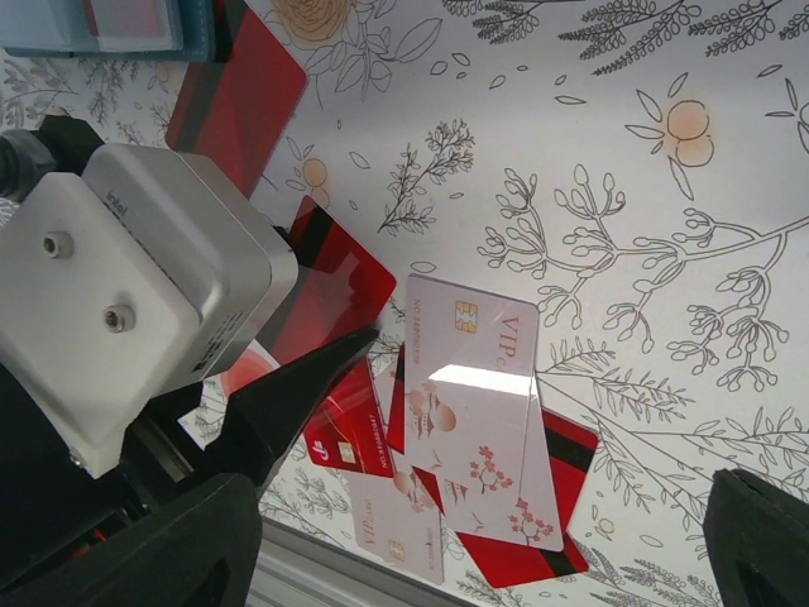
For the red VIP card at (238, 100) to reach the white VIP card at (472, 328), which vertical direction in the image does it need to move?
down
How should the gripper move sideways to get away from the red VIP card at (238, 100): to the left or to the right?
right
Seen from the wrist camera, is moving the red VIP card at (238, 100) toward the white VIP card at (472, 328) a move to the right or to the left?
right
